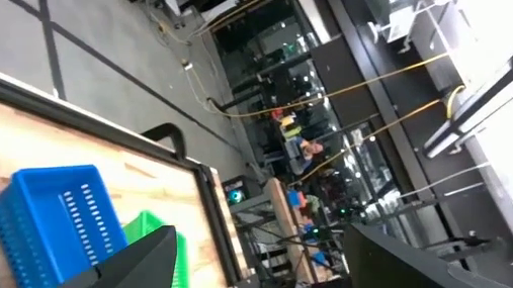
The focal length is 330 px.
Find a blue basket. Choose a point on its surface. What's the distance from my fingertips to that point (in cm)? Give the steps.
Where the fingertips would meet: at (260, 239), depth: about 11.0 cm
Blue basket: at (57, 224), depth: about 38.1 cm
Forward = object depth - fingertip depth = 38.1 - 11.0 = 27.1 cm
Right of the fingertips: about -21.2 cm
Down from the fingertips: about 3.1 cm
Straight-line distance = sqrt(forward^2 + right^2 + down^2) = sqrt(27.1^2 + (-21.2)^2 + 3.1^2) = 34.5 cm
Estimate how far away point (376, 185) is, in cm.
407.6
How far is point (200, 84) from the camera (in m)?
4.23
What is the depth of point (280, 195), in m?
2.04
